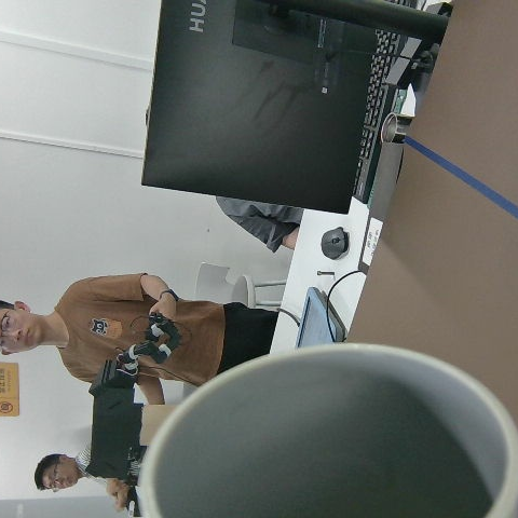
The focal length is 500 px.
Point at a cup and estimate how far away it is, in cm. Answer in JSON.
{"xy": [335, 431], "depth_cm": 17.1}
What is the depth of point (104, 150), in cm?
245.0
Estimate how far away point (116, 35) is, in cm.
226.5
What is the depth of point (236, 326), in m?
2.038
